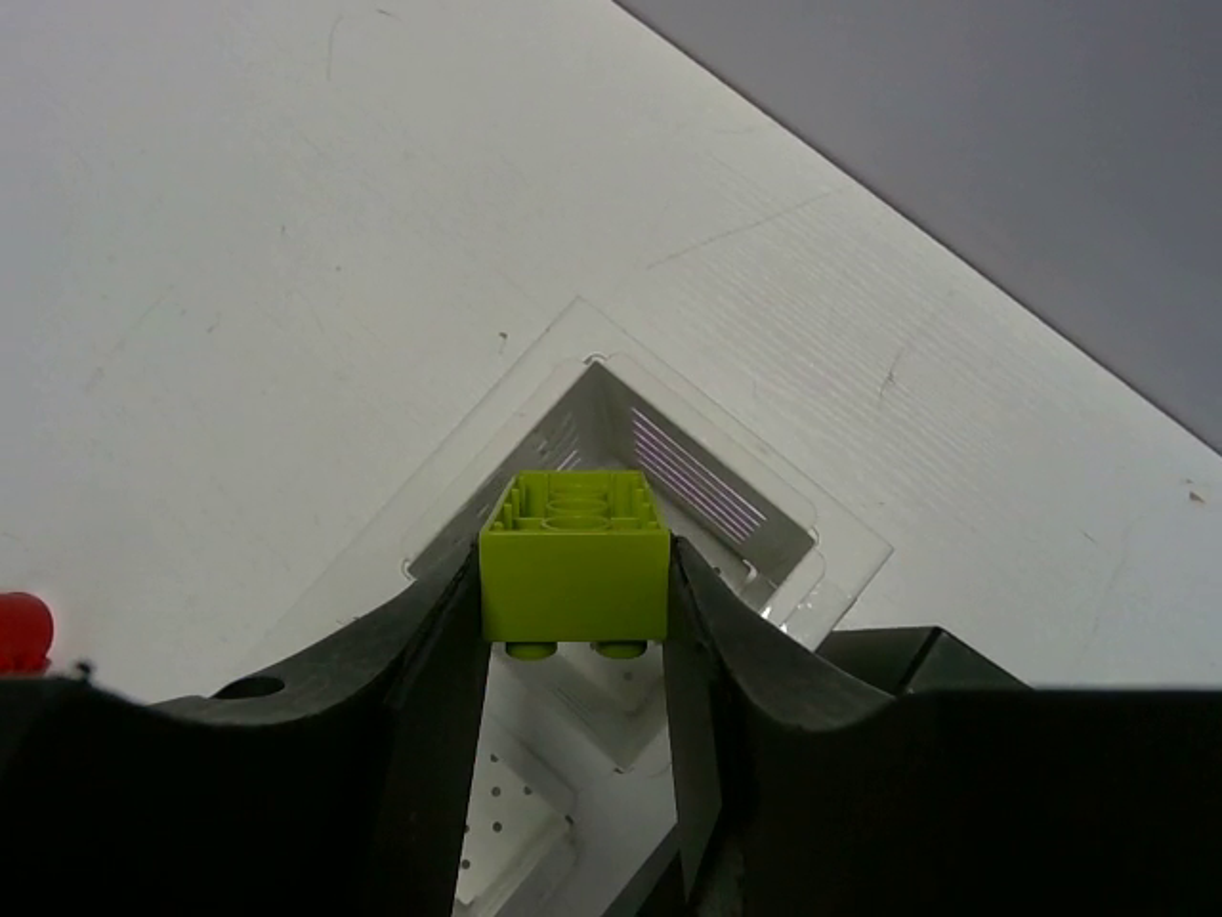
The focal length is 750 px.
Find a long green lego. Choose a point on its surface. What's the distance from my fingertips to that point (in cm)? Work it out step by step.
Where the fingertips would meet: at (579, 553), depth: about 14.9 cm
Long green lego: at (575, 543), depth: about 12.9 cm
Forward = object depth - fingertip depth = 12.9 - 14.9 = -2.0 cm
Right of the fingertips: about 0.0 cm
Down from the fingertips: about -0.4 cm
Total distance = sqrt(forward^2 + right^2 + down^2) = sqrt((-2.0)^2 + 0.0^2 + (-0.4)^2) = 2.0 cm
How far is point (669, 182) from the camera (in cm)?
35.5
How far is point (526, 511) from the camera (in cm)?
15.7
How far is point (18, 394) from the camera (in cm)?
35.2
